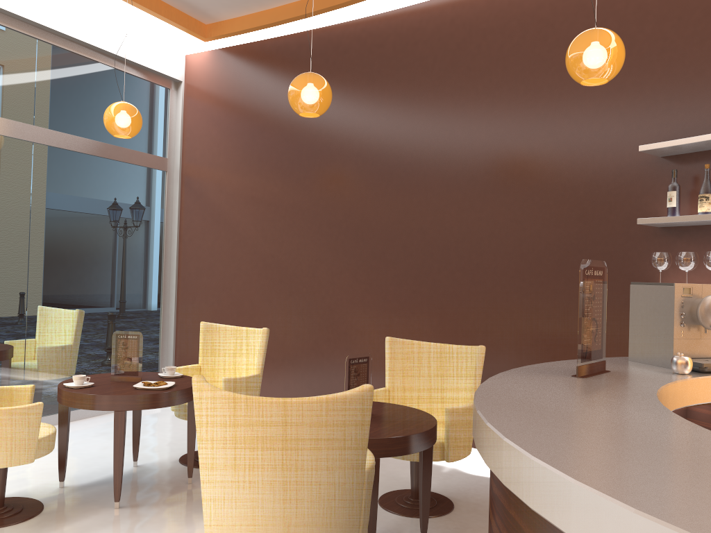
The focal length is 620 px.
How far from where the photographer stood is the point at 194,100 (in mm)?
6685

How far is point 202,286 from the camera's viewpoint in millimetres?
6555

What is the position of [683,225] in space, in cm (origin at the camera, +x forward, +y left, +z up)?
(376, -200, 25)

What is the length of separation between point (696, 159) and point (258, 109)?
4.08m

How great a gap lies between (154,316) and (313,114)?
3363 mm

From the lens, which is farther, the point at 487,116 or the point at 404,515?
the point at 487,116

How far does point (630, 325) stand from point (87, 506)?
3.20 m

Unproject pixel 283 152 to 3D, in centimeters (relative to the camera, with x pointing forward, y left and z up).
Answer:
(609, 71, 113)

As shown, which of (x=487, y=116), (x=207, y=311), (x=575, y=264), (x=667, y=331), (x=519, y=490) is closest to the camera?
(x=519, y=490)

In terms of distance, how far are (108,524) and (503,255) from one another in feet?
10.6

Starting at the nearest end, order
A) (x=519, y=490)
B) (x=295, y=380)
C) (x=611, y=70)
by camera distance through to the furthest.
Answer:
1. (x=519, y=490)
2. (x=611, y=70)
3. (x=295, y=380)

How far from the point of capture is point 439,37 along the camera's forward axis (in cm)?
517

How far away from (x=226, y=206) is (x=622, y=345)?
408 cm

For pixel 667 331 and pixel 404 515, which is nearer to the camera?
pixel 667 331

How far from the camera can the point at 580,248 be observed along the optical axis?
170 inches

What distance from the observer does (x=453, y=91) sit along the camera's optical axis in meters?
5.08

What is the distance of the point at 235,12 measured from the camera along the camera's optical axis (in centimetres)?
608

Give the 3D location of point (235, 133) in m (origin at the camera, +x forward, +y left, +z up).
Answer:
(6.40, 1.24, 1.38)

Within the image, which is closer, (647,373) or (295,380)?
(647,373)

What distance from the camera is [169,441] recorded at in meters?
5.15

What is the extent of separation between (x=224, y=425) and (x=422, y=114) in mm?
3696

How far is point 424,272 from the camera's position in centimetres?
519

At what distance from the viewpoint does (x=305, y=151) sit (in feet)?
19.5
